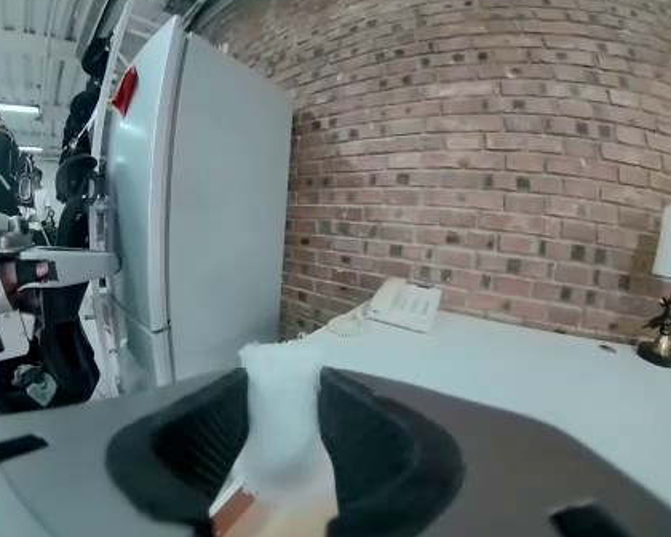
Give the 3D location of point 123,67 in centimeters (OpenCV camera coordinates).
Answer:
(-85.0, -86.1, 57.3)

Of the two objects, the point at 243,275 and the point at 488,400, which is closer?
the point at 488,400

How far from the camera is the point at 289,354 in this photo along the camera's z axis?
0.115m

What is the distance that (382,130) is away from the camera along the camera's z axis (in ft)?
2.487

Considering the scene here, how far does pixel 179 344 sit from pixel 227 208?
0.417m

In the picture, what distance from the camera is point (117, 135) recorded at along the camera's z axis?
0.517 m

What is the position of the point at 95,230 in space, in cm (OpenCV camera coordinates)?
(-90.3, -13.6, 63.1)

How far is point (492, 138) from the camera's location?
0.615 m

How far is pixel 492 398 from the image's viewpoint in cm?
34.0

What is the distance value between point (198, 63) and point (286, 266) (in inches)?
31.38

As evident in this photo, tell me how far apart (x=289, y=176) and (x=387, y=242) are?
0.487m

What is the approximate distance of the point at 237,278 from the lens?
0.729 metres

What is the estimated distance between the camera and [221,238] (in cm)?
64.4

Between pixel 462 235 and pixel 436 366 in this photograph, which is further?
pixel 462 235

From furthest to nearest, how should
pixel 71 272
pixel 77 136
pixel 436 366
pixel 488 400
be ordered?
pixel 77 136 > pixel 436 366 > pixel 488 400 > pixel 71 272

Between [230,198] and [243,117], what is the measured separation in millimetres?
266

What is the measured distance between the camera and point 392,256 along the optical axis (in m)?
0.809

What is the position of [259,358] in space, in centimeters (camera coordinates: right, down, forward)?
(-3.6, 4.5, 11.2)

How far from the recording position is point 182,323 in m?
0.564

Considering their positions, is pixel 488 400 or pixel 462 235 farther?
pixel 462 235

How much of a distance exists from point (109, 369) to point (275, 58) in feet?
5.515

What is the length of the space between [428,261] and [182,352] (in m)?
0.781

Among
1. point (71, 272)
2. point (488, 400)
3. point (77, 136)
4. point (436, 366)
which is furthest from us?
point (77, 136)
